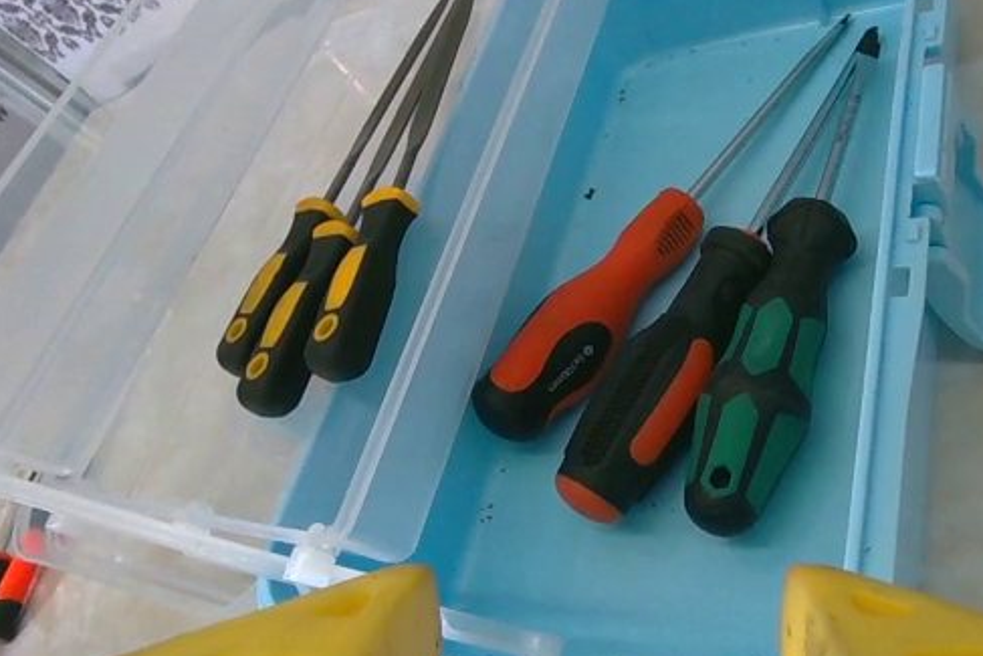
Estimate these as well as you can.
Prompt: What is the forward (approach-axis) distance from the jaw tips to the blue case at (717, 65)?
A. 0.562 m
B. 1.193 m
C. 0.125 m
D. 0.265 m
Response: D

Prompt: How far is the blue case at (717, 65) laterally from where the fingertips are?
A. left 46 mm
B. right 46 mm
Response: B

